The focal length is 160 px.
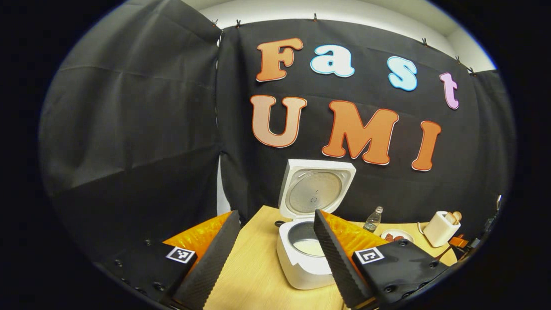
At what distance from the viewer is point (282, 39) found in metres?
0.731

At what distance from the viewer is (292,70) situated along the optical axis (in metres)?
0.758

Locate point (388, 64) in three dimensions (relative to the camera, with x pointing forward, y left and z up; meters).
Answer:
(0.567, -0.619, 0.548)

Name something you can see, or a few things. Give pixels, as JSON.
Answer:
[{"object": "wooden table", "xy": [255, 286]}, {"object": "white rice cooker", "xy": [305, 266]}]

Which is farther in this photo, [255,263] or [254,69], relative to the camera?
[254,69]

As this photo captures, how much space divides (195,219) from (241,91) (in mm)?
939

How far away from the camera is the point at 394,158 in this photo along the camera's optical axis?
658 mm

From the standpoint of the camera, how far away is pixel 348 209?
2.551 feet

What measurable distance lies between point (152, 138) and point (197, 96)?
0.388 meters

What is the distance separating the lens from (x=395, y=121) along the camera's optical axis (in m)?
0.626

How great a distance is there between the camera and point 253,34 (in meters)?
0.776

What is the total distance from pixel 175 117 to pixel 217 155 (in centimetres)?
41.4

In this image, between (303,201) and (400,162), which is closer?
(303,201)

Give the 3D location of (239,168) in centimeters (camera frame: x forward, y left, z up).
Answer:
(103.6, 23.5, -9.9)

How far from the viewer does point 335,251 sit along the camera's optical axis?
0.083m

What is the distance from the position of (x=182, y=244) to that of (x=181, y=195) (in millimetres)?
760

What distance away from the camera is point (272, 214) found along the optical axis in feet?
2.653

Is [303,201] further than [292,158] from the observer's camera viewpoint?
No
